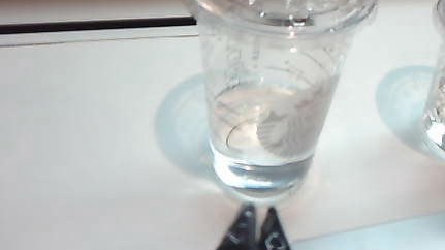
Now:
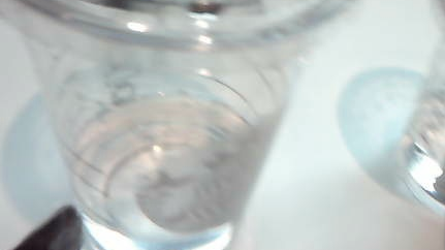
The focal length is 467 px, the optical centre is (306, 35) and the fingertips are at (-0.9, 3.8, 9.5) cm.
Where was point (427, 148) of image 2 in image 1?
[438, 117]
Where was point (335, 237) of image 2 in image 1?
[374, 176]
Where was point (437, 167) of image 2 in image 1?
out of view
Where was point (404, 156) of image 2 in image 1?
[424, 126]
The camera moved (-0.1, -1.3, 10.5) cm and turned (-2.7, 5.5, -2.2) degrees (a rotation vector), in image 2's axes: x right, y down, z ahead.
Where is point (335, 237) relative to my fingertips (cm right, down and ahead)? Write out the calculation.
Same point in image 1: (374, 176)
Lens distortion: small
Without the rotation = (374, 176) rotated by (2.7, -5.5, 2.2) degrees = (323, 153)
Shift in y = 153 - 237 = -84 px
Pixels from centre = 153 - 35 = 118 px
Depth = (focal length * move down - pixels from centre * move ahead) / shift = (467 * (-1.3) - 118 * 10.5) / (-84) = (-607.1 - 1239) / (-84) = -1846.1 / (-84) = 22.0 cm
Right of the camera = (x - centre x) * depth / focal length = (335 - 306) * 22.0 / 467 = 1.4 cm
Down from the camera = (y - centre y) * depth / focal length = (237 - 35) * 22.0 / 467 = 9.5 cm
From the fingertips = (right, down, depth) - fingertips = (1.4, 9.5, 22.0) - (-0.9, 3.8, 9.5) = (2.3, 5.7, 12.5) cm
Between the fingers? no
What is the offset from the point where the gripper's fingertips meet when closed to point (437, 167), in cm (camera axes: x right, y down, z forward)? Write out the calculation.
Same point in image 1: out of view, so can't triangulate
Depth ~ 23.0 cm
Right of the camera = (x - centre x) * depth / focal length = (437 - 306) * 23.0 / 467 = 6.5 cm
Down from the camera = (y - centre y) * depth / focal length = (167 - 35) * 23.0 / 467 = 6.5 cm
From the fingertips = (right, down, depth) - fingertips = (6.5, 6.5, 23.0) - (-0.9, 3.8, 9.5) = (7.4, 2.7, 13.5) cm
Between the fingers? no
